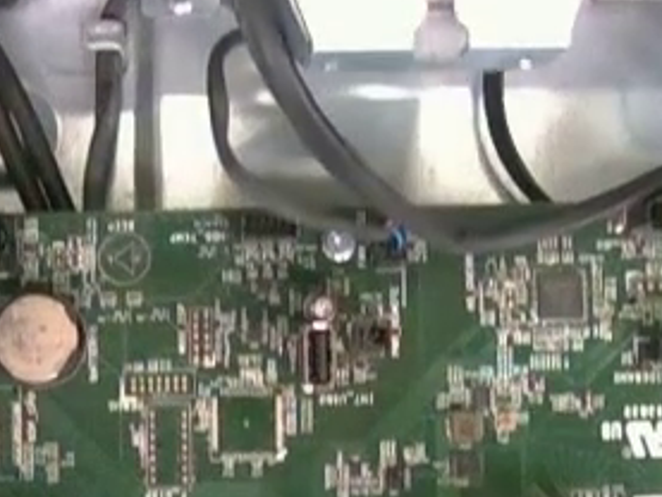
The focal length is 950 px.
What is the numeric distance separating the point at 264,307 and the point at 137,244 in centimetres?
3.3

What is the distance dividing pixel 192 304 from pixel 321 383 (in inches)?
1.42

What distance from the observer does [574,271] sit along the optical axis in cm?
23.1

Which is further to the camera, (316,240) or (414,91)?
(414,91)

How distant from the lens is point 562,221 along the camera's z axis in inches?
8.76

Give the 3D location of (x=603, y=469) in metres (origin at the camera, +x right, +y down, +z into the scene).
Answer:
(0.063, 0.052, 0.225)

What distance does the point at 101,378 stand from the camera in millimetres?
217

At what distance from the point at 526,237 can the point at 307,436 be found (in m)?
0.07

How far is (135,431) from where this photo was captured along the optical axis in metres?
0.22

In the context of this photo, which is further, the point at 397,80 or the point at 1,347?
the point at 397,80

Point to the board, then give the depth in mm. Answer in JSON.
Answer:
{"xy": [230, 414], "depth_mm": 219}

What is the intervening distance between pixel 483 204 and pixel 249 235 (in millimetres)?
56

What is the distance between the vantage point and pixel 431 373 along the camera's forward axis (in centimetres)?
22.4

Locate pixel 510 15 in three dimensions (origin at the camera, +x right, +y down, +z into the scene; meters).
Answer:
(0.027, -0.035, 0.151)

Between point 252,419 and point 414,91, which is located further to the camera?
point 414,91

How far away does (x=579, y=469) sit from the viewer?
22.4 cm

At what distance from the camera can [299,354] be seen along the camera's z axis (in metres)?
0.22

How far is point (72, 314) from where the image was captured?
214 millimetres
